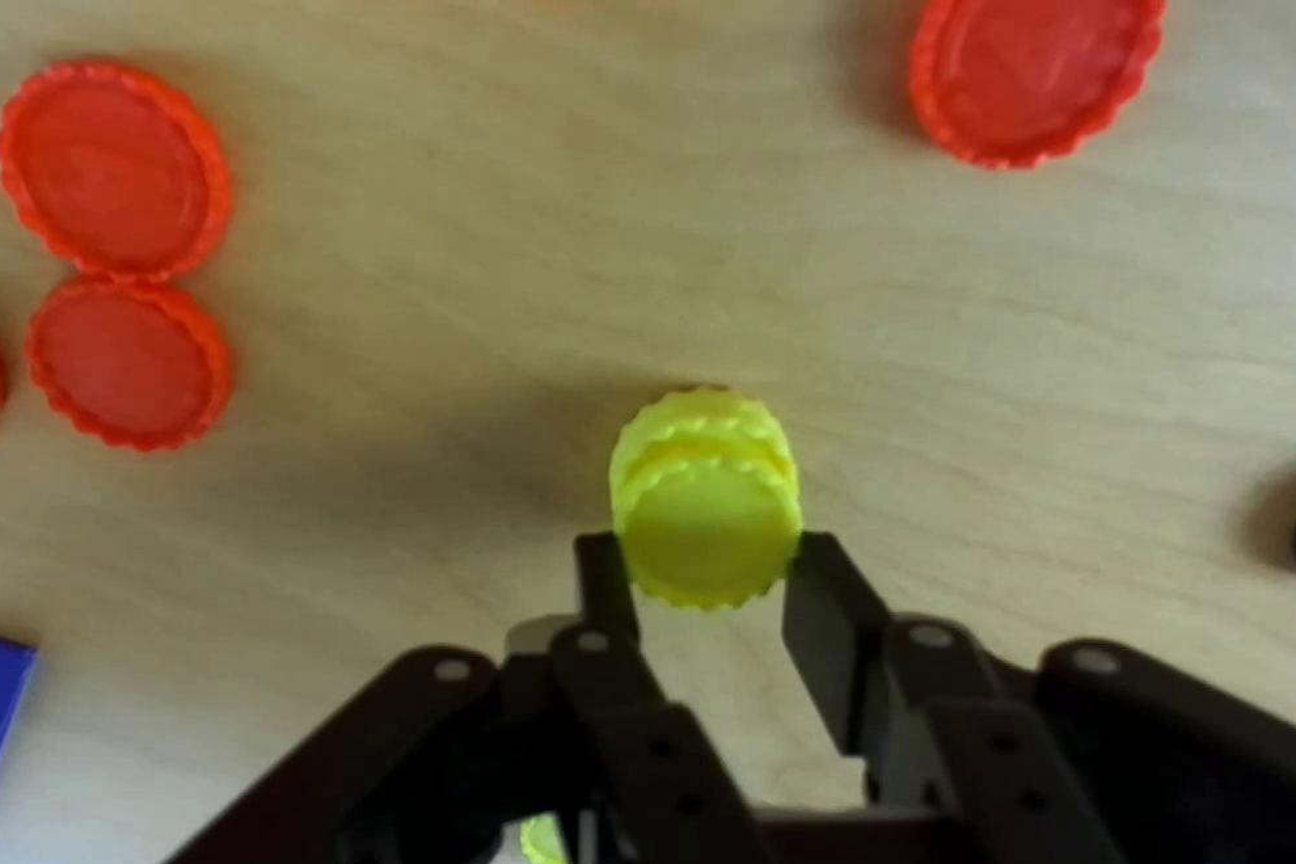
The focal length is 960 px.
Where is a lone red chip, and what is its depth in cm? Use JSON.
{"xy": [1035, 72], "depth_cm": 13.1}
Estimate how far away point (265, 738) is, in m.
0.226
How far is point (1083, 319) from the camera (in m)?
0.159
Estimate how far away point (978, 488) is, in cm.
18.0
